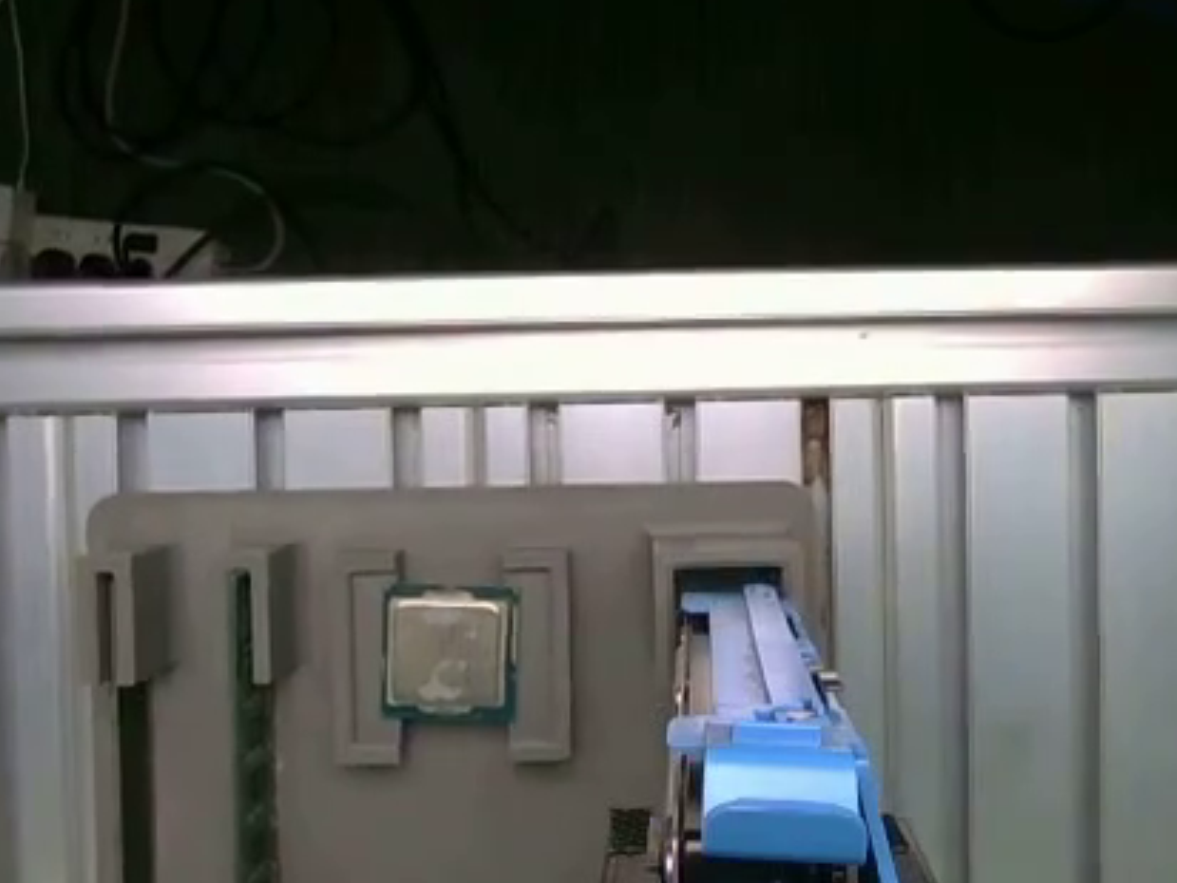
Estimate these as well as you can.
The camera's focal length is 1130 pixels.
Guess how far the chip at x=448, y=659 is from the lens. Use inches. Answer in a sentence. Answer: In camera coordinates, the chip at x=448, y=659 has a depth of 12.2 in.
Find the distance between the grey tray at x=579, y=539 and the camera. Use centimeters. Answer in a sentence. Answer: The estimated depth of the grey tray at x=579, y=539 from the camera is 32.1 cm.
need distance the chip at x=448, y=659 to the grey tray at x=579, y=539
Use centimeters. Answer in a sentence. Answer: The segment joining the chip at x=448, y=659 and the grey tray at x=579, y=539 has a length of 4.9 cm.
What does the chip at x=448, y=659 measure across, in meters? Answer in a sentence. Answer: The span of the chip at x=448, y=659 from edge to edge is 0.036 m.
